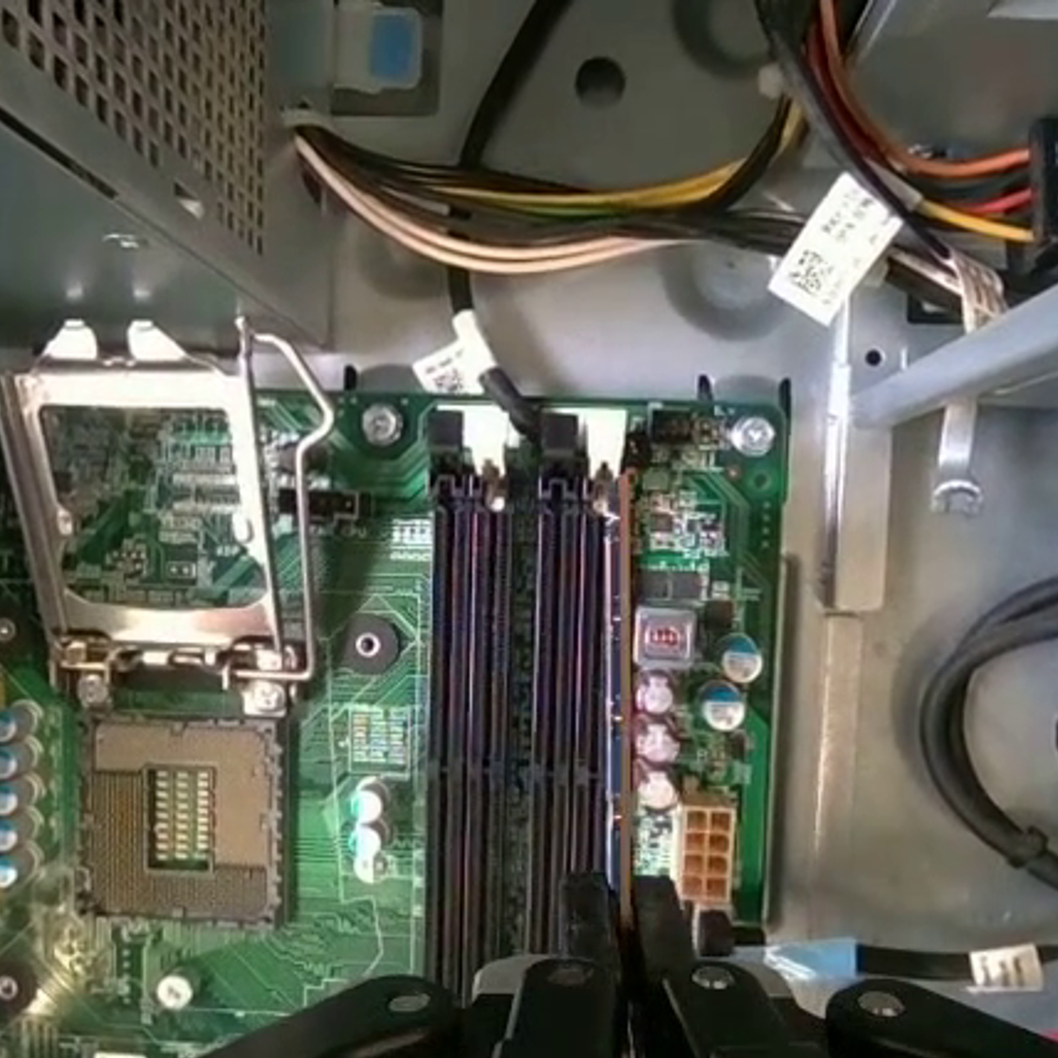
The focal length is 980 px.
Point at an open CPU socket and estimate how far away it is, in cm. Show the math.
Location: (181, 814)
Edges: (84, 817), (279, 824)
Span in pixels = √((279 - 84)² + (824 - 817)²) = 195 px
Actual span ≈ 4.0 cm
Distance from the camera = focal length × actual span / span in pixels = 980 × 4.0 / 195 = 20.1 cm
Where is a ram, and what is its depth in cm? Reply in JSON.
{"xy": [619, 695], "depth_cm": 18.8}
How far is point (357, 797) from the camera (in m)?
0.20
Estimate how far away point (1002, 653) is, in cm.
19.8
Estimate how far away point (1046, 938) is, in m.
0.21
